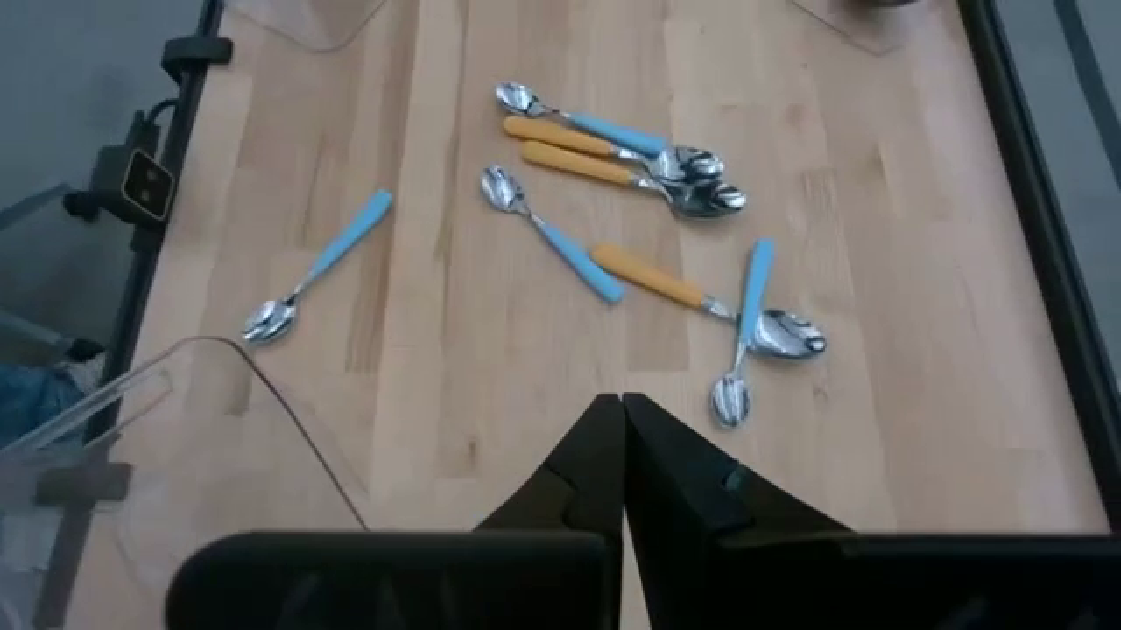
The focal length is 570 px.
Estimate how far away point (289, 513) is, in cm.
38.9
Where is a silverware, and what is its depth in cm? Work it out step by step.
Position in the image: (270, 322)
Edges: (250, 342), (392, 201)
Size in the image = √((392 − 250)² + (342 − 201)²) = 200 px
True size ≈ 15.4 cm
Distance from the camera = focal length × true size / size in the image = 570 × 15.4 / 200 = 43.9 cm
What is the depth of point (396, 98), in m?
0.505
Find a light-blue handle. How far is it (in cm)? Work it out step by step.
Position in the image: (601, 280)
Edges: (538, 221), (619, 298)
Size in the image = √((619 − 538)² + (298 − 221)²) = 112 px
True size ≈ 9.3 cm
Distance from the camera = focal length × true size / size in the image = 570 × 9.3 / 112 = 47.3 cm
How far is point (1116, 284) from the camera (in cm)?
45.1
